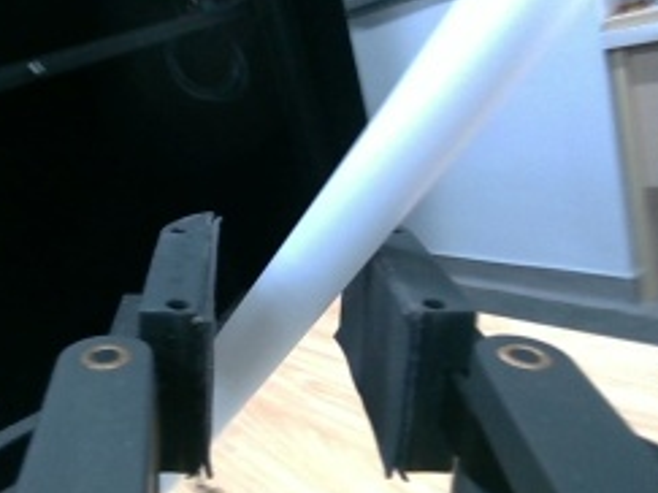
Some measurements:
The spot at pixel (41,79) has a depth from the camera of 1.4 m.
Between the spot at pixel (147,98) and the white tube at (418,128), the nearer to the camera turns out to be the white tube at (418,128).
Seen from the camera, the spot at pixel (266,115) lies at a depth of 1.9 m.
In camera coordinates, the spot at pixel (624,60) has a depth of 1.5 m.
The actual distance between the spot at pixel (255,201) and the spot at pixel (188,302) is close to 1.8 m.
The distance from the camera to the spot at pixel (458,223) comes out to 2.1 m.
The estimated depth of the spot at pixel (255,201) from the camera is 1.9 m.
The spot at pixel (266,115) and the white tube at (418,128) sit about 1.8 m from each other.
